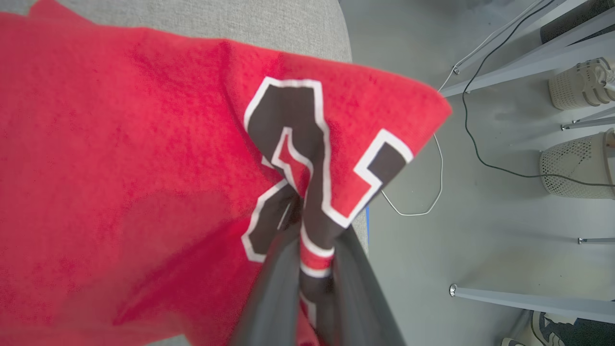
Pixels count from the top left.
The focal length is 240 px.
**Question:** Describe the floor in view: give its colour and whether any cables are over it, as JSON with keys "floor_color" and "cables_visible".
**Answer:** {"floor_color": "grey", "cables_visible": true}

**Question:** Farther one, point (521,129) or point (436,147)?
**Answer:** Point (521,129)

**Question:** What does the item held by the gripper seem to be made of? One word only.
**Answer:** Fabric

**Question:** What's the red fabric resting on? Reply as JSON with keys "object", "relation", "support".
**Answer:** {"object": "red fabric", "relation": "on", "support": "light grey surface with a rounded corner"}

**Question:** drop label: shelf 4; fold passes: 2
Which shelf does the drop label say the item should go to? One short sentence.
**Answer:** It should go to shelf 4.

